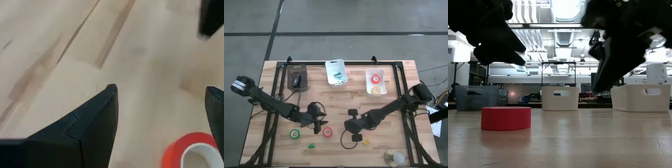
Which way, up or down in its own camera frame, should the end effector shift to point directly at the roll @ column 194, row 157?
down

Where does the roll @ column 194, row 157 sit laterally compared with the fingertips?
right: 4.0 centimetres

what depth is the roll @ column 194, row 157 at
approx. 20.7 centimetres

